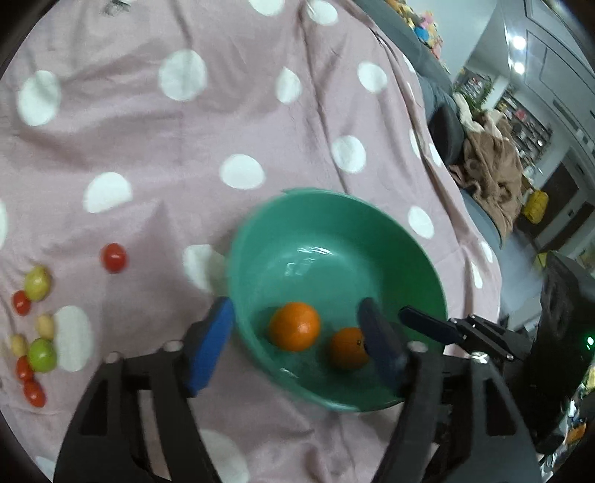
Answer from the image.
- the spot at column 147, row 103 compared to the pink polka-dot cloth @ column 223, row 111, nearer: the spot at column 147, row 103
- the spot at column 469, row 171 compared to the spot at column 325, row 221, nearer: the spot at column 325, row 221
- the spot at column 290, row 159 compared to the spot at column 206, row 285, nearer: the spot at column 206, row 285
